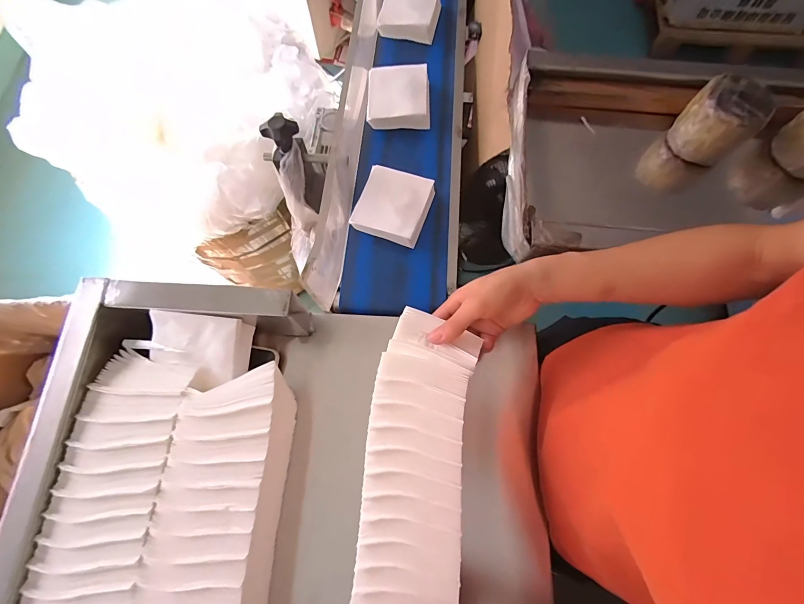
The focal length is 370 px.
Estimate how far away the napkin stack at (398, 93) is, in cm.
56.3
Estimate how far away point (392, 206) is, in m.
0.496
